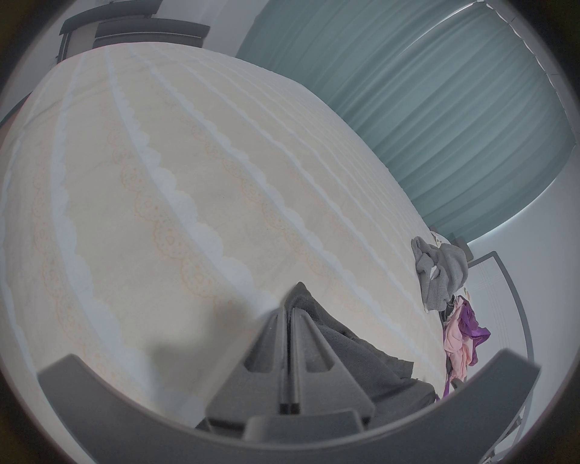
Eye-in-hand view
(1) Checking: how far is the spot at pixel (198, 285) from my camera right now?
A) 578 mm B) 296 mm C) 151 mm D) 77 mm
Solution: D)
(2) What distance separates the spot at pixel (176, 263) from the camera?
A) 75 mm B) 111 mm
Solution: A)
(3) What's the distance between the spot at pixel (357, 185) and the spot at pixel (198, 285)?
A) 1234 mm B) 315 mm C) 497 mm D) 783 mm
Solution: B)
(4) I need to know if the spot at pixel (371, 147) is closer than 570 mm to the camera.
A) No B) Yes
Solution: A)
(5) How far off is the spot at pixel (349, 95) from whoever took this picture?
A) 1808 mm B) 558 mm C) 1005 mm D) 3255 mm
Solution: C)
